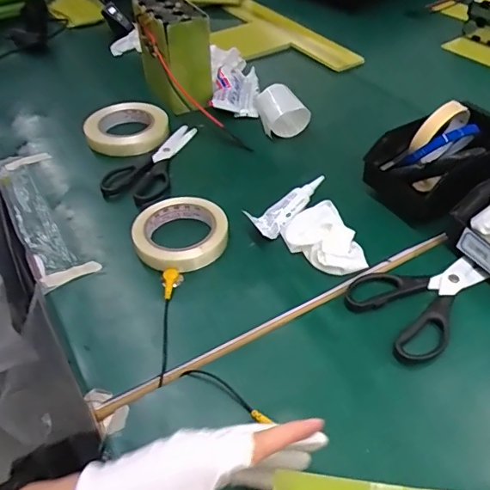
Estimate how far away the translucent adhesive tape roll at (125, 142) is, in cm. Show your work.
Edges: (83, 132), (168, 125)
True size ≈ 13.4 cm
Size in the image = √((168 - 83)² + (132 - 125)²) = 85 px
Focal length ≈ 490 px
Depth = focal length × true size / size in the image = 490 × 13.4 / 85 = 77.2 cm
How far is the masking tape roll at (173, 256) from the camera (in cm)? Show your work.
Edges: (130, 235), (228, 235)
True size ≈ 11.5 cm
Size in the image = 228 - 130 = 98 px
Depth = focal length × true size / size in the image = 490 × 11.5 / 98 = 57.5 cm
